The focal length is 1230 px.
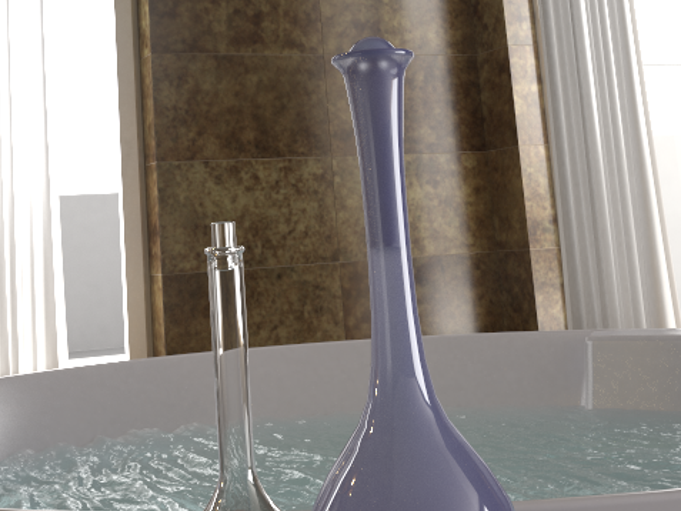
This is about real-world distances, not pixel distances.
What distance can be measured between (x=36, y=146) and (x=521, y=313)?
5.85 feet

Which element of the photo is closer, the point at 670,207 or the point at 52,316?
the point at 52,316

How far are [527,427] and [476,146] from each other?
2384 millimetres

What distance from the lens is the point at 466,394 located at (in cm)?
262

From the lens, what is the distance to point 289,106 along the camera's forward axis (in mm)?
4216

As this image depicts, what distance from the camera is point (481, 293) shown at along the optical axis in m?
4.54

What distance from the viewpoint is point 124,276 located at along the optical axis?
406 centimetres

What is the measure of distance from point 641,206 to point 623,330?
1280 mm

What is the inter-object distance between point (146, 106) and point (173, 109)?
102 mm

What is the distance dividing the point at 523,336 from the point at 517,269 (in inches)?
72.1

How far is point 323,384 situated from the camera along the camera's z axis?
2647 millimetres

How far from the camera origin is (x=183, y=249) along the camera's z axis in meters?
4.03

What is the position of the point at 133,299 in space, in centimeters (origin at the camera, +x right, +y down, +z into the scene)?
(-67, 14, 406)

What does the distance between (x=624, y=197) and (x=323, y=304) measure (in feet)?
3.47

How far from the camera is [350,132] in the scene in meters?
4.32

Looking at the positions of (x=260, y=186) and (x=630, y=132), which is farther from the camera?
(x=260, y=186)

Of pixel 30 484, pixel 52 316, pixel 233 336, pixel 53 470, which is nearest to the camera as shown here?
pixel 233 336

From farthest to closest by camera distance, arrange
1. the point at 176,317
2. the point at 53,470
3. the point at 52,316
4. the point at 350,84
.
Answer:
1. the point at 176,317
2. the point at 52,316
3. the point at 53,470
4. the point at 350,84

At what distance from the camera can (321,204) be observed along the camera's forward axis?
4.26m

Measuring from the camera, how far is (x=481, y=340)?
2678mm

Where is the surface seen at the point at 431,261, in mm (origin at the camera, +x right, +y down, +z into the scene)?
(317, 14, 4450)

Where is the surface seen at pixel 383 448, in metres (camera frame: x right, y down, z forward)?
(0.02, 0.11, 0.77)
